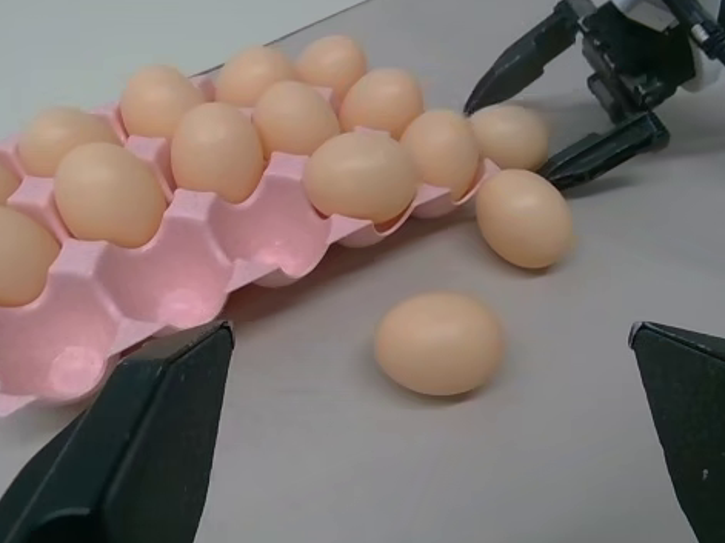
Input: How far does the point at [66, 206] sit from the point at [88, 168] (inches)? Digits only.
Output: 0.7
Input: Give me the depth of the point at [360, 459]. [inches] Digits only.
Output: 8.2
Input: Of the point at [488, 123] and the point at [66, 206], which has the smaller depth?
Output: point at [66, 206]
Input: How far is the point at [88, 168] from me, looking through this camera (inches)? Digits only.
Output: 9.3
Input: Where along the depth axis is the point at [66, 394], counting from the camera (inches)? Digits only.
Output: 8.2
Input: What distance separates the point at [302, 526] from the camera (inches)? Digits only.
Output: 7.5
Input: Camera-to-point at [108, 203] range (inches)? Digits only.
Output: 9.3
Input: Find the real distance, not the image one, between the point at [66, 394] and the point at [360, 459]. [inches] Digits only.
Output: 4.1
